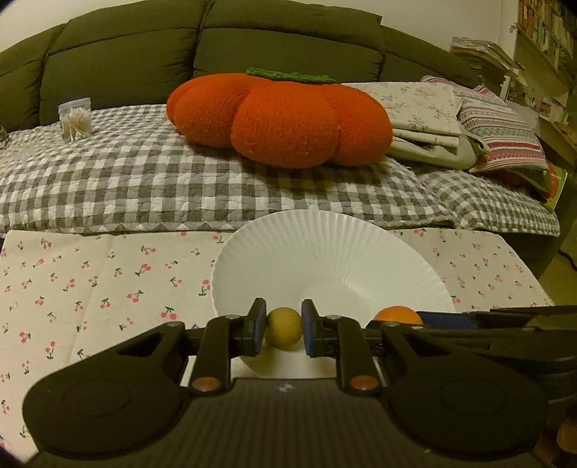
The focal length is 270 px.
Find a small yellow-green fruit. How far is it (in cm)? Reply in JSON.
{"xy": [283, 332], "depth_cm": 14.1}
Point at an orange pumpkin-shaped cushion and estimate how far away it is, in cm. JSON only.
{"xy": [281, 124], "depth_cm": 27.8}
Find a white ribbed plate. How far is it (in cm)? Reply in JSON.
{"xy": [337, 260], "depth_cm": 27.1}
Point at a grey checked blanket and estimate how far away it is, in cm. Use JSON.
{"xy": [135, 176], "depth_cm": 28.4}
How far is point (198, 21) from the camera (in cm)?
59.5
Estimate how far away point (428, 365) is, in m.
0.062
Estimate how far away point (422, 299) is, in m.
0.228
